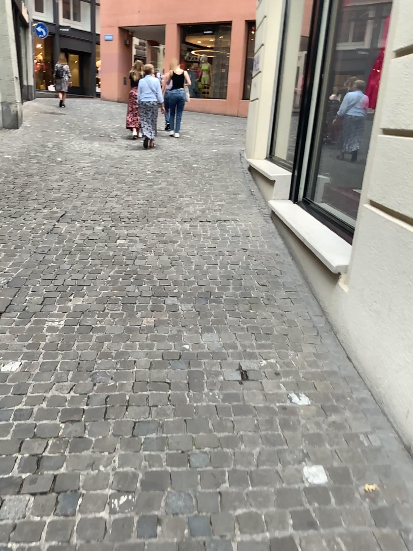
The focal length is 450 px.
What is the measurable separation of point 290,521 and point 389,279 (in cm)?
121

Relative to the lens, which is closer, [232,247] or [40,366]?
[40,366]

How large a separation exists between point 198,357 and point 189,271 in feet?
4.08

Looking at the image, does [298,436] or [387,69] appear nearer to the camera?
[298,436]

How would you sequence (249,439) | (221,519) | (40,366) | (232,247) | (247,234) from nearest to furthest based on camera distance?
(221,519)
(249,439)
(40,366)
(232,247)
(247,234)

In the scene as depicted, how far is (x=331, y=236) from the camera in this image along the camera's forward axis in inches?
137

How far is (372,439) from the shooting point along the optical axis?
1990mm

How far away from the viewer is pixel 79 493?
5.38 ft

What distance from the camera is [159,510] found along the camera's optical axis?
1584 millimetres

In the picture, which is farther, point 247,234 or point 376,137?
point 247,234

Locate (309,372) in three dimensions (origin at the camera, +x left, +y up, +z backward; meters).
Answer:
(-0.57, -0.56, -2.48)

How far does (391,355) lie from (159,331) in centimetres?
135

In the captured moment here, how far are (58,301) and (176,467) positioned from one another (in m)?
1.73

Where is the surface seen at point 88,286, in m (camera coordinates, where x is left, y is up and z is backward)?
(0.88, -0.13, -3.39)

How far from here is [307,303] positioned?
3.31 m

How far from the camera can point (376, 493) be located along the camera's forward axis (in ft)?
5.58

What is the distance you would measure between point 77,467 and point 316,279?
7.46ft

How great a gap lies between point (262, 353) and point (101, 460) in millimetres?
1166

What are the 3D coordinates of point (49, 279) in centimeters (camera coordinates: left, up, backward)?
(120, -8, -347)

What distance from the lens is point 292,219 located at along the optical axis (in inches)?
165

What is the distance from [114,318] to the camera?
2947 millimetres

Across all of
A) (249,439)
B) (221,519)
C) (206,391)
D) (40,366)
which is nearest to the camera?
(221,519)

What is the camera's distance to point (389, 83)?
89.8 inches
